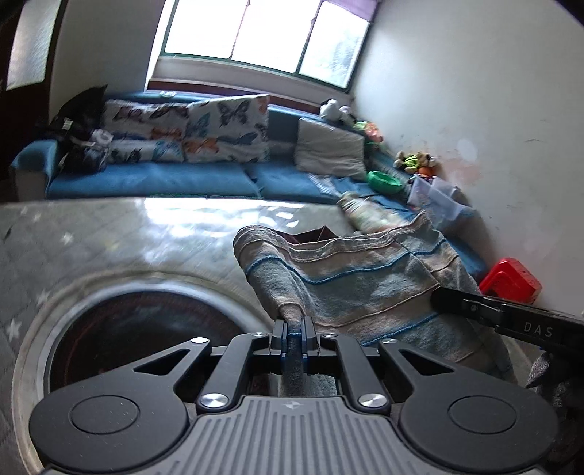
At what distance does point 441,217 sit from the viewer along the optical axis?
1517 millimetres

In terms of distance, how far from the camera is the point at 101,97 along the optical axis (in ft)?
3.73

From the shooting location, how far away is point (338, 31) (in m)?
2.02

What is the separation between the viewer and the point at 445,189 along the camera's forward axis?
1510 mm

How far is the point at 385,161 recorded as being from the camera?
6.580 feet

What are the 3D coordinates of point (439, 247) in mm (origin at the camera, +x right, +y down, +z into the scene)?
(137, -11, 233)

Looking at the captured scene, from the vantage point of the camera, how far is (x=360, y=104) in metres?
2.39

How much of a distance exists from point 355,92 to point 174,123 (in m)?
1.95

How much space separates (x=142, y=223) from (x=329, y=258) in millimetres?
323

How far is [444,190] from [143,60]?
2152 mm

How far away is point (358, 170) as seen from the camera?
1891 mm

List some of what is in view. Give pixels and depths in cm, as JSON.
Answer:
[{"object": "towel", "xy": [365, 281], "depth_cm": 20.7}, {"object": "blue sofa", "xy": [153, 179], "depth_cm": 115.9}, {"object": "dark round inset", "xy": [145, 329], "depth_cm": 25.0}, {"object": "quilted grey table", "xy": [109, 234], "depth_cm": 34.2}, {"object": "red box", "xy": [511, 281], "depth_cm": 105.9}]

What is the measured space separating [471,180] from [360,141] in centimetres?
91.2

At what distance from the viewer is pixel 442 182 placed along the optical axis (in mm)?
1518

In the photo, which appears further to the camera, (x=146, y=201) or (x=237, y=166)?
(x=237, y=166)

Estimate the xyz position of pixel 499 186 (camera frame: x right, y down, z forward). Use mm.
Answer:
(1296, -462, 1325)

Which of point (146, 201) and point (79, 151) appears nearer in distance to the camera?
point (146, 201)

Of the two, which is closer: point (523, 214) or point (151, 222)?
point (151, 222)
